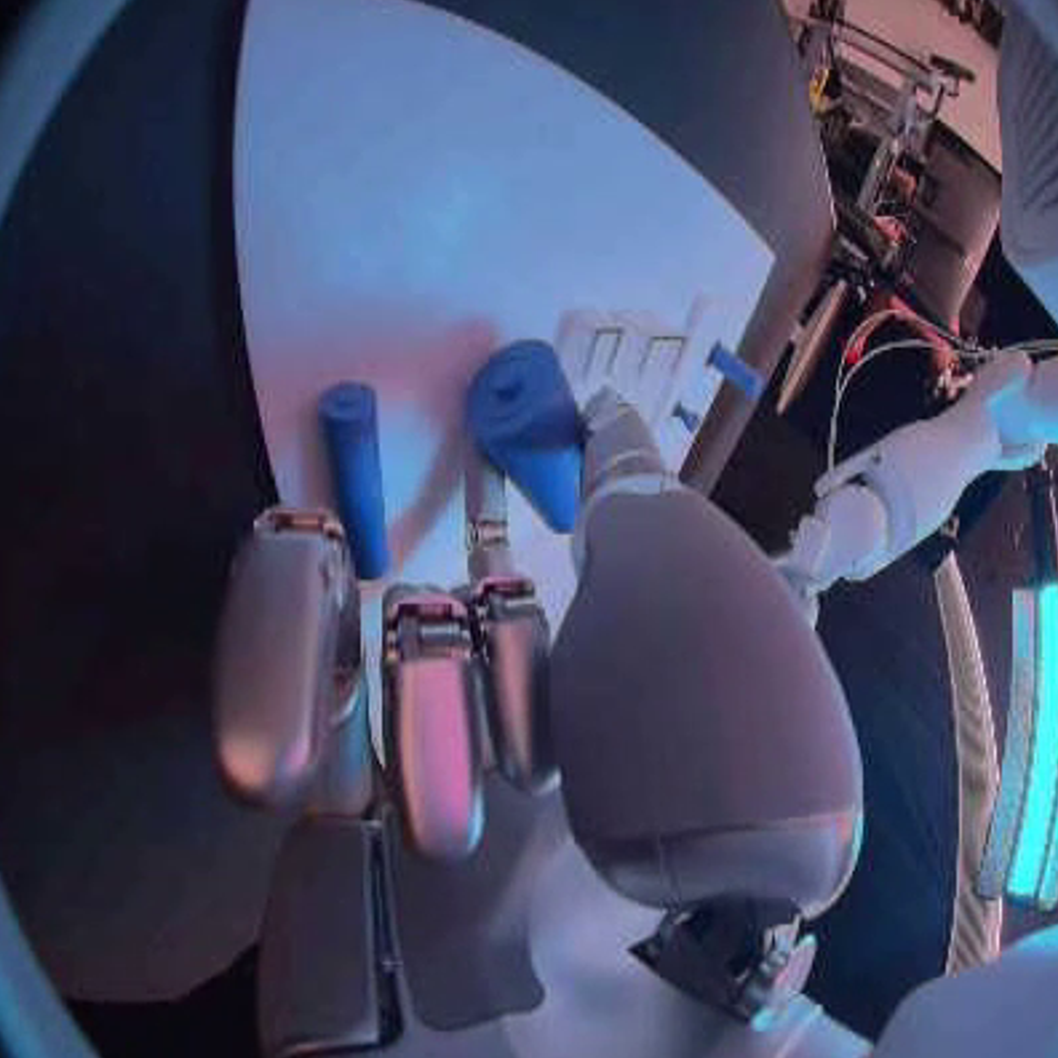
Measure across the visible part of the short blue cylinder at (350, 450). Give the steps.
Actual size: about 4.6 cm
Edge pixels: (345, 382), (361, 574)
Apparent size = sqrt((361 - 345)^2 + (574 - 382)^2) = 193 px
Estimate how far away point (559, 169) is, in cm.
8.8
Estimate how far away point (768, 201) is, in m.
0.20
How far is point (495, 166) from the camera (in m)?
0.07
